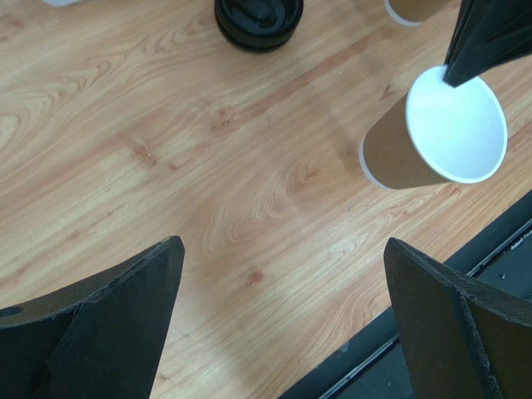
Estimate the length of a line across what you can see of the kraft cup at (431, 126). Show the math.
Real span: about 8.0 cm
Opposite edges: (427, 70), (436, 183)
Apparent span = sqrt((436 - 427)^2 + (183 - 70)^2) = 113 px
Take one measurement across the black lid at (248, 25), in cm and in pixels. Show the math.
Real span: about 8.0 cm
Opposite edges: (219, 25), (296, 25)
Apparent span = 296 - 219 = 77 px
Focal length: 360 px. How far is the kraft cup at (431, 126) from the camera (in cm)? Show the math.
Depth = focal length * real span / apparent span = 360 * 8.0 / 113 = 25.5 cm
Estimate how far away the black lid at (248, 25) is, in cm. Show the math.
Depth = focal length * real span / apparent span = 360 * 8.0 / 77 = 37.4 cm
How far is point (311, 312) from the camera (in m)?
0.39
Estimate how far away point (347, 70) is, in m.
0.42
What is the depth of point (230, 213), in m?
0.38
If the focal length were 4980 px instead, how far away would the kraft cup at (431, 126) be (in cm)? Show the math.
Depth = focal length * real span / apparent span = 4980 * 8.0 / 113 = 352.6 cm
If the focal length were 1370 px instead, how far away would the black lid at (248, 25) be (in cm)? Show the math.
Depth = focal length * real span / apparent span = 1370 * 8.0 / 77 = 142.3 cm
